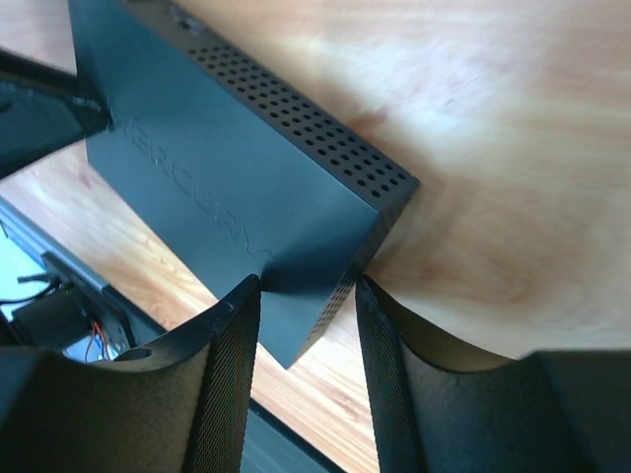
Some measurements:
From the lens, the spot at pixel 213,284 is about seventeen centimetres away.
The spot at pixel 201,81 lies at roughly twelve centimetres from the camera.
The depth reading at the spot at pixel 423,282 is thirteen centimetres.
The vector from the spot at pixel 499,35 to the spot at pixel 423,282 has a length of eight centimetres.
